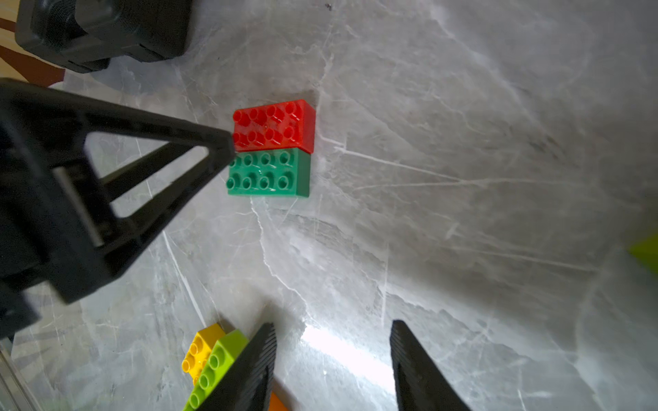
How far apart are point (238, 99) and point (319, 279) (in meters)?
0.166

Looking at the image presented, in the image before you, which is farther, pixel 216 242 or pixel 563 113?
pixel 216 242

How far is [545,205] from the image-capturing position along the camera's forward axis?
12.1 cm

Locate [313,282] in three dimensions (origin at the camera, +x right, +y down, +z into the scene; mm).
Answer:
(-10, 54, 171)

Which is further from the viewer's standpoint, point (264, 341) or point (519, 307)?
point (519, 307)

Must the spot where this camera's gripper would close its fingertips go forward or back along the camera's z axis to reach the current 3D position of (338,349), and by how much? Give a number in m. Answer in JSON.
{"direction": "forward", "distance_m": 0.065}

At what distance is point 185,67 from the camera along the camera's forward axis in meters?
0.245

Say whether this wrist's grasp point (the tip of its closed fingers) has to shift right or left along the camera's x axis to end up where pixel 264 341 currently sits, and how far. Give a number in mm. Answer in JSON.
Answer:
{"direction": "left", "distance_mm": 24}

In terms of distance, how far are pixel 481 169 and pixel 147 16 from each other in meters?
0.297

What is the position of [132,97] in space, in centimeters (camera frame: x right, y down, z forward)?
(-23.9, -12.2, 28.3)

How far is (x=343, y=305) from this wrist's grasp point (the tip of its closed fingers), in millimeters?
68

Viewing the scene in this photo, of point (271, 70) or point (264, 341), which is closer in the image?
point (264, 341)

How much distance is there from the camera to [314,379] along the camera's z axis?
0.166 metres

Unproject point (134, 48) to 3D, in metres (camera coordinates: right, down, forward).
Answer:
(-0.193, -0.146, 0.231)

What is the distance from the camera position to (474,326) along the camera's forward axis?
13.0cm

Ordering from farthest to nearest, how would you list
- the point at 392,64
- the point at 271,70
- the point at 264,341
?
the point at 271,70 → the point at 392,64 → the point at 264,341

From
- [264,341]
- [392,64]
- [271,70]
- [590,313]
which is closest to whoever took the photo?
[264,341]

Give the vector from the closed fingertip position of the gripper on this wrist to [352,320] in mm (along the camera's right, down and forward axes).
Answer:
(17, 23, 63)

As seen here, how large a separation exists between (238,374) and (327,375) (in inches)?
4.55

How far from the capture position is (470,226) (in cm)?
13.4

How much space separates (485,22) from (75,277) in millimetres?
227

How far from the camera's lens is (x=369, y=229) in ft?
0.516

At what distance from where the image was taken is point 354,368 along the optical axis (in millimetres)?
155

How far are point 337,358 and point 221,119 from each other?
0.214 m

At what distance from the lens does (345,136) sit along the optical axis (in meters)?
0.169

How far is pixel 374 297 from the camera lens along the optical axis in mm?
153

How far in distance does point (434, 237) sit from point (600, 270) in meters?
0.074
